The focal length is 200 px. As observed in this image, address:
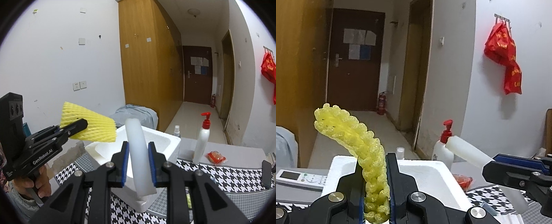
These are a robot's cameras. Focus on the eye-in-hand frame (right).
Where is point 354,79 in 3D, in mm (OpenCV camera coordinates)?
(-1174, -658, 3706)

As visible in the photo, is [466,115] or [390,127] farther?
[390,127]

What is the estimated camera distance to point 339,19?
10.779ft

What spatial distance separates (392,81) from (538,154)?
2.717m

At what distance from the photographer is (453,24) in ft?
5.543

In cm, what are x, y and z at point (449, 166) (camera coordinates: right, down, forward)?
(8.5, 12.4, 43.6)

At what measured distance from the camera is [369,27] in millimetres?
3536

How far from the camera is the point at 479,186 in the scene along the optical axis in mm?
534

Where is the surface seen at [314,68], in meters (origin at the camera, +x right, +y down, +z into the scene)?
(-1.068, -0.479, 1.890)

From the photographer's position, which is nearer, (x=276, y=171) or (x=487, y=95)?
(x=276, y=171)

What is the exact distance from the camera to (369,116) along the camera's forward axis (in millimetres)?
3651

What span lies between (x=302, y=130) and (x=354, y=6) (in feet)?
9.753

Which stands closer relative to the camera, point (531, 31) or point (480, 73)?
point (480, 73)

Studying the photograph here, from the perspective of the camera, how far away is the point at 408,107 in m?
3.042

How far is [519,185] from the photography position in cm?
13.0

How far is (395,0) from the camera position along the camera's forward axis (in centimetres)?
347.4

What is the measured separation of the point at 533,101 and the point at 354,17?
3.365 meters

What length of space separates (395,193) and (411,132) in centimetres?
286.2

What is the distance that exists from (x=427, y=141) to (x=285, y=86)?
5.039 ft

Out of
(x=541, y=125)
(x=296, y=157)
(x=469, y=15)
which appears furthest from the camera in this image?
(x=541, y=125)

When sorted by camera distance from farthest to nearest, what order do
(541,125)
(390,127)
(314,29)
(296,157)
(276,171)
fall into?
(390,127)
(541,125)
(314,29)
(296,157)
(276,171)

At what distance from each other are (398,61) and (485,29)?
6.611ft

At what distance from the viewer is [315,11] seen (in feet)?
4.757
